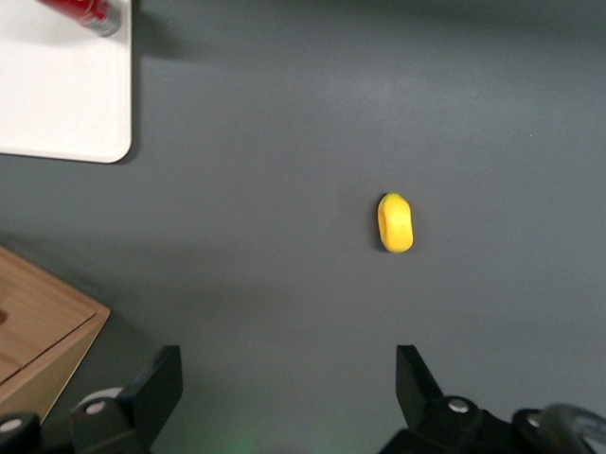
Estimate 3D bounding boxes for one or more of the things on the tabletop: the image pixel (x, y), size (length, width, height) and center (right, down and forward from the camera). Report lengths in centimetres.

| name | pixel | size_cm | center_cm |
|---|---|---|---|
| yellow object | [394, 211] | [7.9, 4.3, 4.5] | [12.8, -0.7, 51.9] |

